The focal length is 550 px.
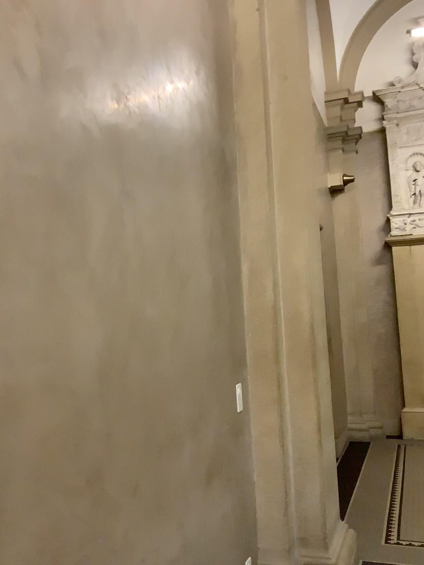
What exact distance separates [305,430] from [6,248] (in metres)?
2.50

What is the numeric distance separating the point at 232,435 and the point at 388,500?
95.6 inches

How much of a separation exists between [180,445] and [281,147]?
1.92 meters

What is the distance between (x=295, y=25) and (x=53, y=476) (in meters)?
3.12

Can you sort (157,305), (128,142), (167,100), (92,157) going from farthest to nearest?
(167,100), (157,305), (128,142), (92,157)

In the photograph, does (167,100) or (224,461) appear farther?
(224,461)

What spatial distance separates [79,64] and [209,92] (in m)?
1.35

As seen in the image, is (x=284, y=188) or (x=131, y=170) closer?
(x=131, y=170)

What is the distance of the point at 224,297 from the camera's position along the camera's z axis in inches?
116

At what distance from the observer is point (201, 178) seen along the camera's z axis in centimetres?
270

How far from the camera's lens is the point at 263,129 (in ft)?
10.8

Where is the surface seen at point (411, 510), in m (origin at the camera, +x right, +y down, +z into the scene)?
(1.59, 1.82, 4.50)

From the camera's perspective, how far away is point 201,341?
255cm

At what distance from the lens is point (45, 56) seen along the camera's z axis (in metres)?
1.52

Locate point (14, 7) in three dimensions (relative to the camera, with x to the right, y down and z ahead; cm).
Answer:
(-51, -71, 140)

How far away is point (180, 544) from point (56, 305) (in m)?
1.21

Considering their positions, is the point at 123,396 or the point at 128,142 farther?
the point at 128,142

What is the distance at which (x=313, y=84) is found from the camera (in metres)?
3.54

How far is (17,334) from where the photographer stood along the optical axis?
133cm

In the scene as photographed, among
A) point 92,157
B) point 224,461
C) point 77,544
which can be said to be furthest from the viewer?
point 224,461

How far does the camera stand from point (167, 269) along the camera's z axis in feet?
7.31

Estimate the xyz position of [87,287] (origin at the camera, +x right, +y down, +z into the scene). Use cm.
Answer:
(-37, 1, 165)

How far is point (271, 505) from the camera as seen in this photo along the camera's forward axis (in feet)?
10.3
